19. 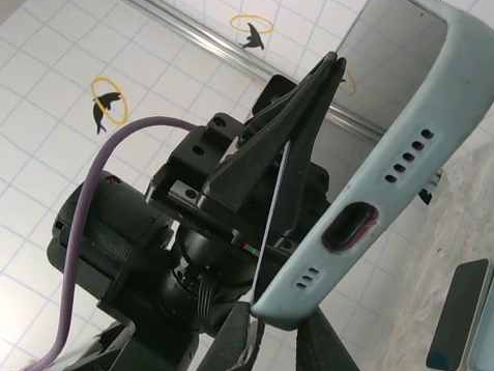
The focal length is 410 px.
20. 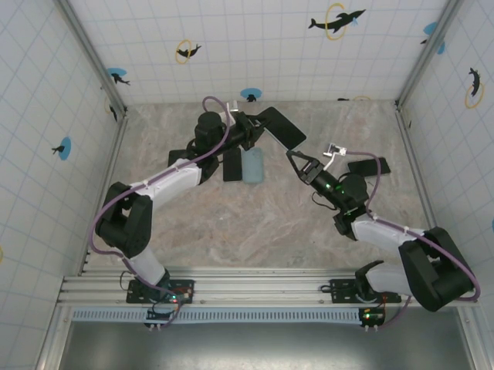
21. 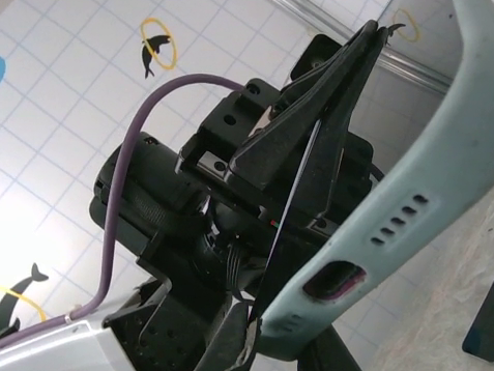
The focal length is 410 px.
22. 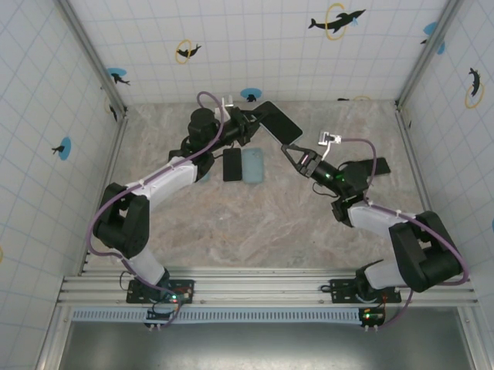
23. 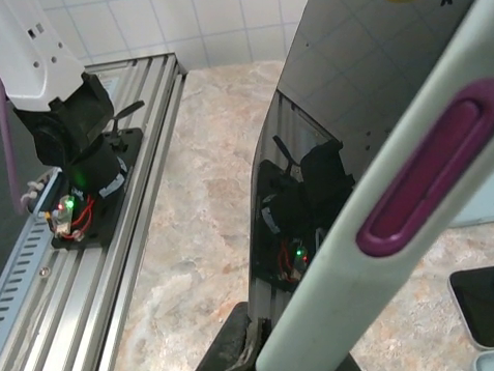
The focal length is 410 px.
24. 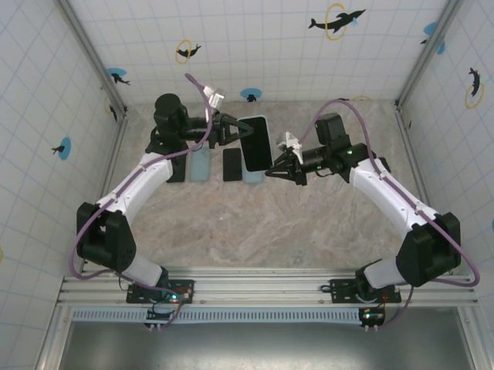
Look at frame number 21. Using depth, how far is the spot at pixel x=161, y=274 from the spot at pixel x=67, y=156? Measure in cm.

58.7 cm

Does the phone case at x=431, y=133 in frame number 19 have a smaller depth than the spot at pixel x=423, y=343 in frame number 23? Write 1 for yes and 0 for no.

1

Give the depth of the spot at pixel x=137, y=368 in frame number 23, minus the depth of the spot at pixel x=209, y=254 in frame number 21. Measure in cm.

10.9 cm

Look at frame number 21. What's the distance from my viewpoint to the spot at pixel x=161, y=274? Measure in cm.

27.4 cm

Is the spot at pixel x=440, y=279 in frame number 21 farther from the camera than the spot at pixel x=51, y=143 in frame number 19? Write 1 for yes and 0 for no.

0

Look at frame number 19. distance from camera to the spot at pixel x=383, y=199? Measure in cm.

6.6 cm

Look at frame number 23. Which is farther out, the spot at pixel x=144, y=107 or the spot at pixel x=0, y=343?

the spot at pixel x=144, y=107

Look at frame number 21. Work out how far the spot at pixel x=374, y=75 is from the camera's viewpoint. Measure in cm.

14.3 cm

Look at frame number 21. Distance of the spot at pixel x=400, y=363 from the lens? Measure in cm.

59.8 cm

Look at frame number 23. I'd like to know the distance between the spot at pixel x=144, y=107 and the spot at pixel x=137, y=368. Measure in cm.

39.9 cm

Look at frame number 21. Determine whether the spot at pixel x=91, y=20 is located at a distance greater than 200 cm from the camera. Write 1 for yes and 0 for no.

0

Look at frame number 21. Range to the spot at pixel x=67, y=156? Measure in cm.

77.7 cm

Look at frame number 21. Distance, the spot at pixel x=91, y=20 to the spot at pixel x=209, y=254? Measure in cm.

72.3 cm

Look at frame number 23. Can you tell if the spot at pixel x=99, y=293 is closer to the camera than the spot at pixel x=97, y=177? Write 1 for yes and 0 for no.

1

